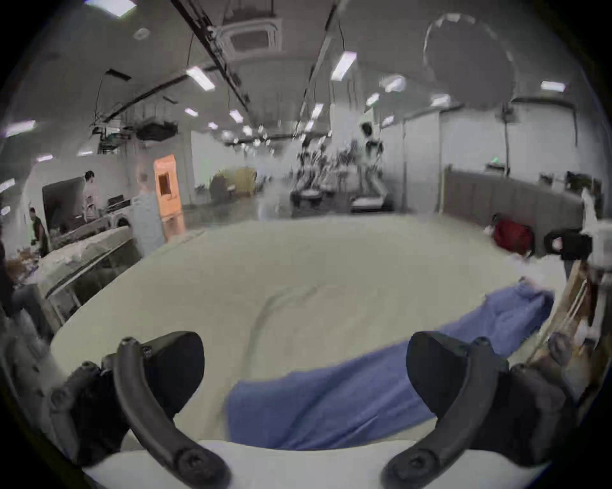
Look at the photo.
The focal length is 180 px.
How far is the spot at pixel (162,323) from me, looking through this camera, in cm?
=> about 30.9 centimetres
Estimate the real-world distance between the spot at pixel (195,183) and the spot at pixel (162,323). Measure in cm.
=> about 706.7 centimetres
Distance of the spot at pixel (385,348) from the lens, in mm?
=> about 254 millimetres
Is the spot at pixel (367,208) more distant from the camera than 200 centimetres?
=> yep
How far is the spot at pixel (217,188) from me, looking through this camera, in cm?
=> about 602.8 centimetres
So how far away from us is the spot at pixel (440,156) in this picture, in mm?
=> about 2083 millimetres
